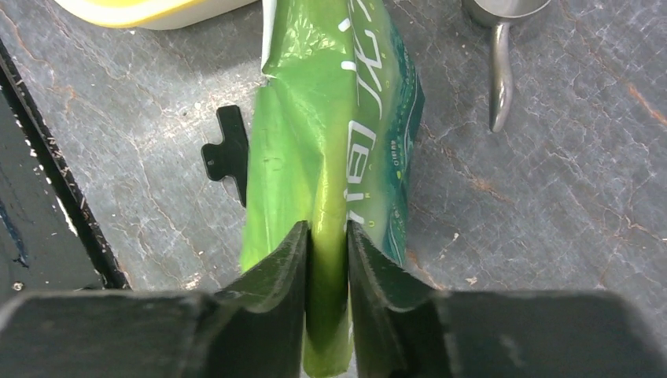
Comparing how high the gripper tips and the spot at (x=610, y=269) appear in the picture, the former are higher.
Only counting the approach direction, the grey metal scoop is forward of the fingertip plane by 0.221 metres.
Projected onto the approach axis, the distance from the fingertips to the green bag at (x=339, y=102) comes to 0.024 metres.
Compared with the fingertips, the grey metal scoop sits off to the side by 0.145 metres to the right.
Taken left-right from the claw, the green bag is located 0.005 metres to the right.
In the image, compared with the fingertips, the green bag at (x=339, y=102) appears higher.
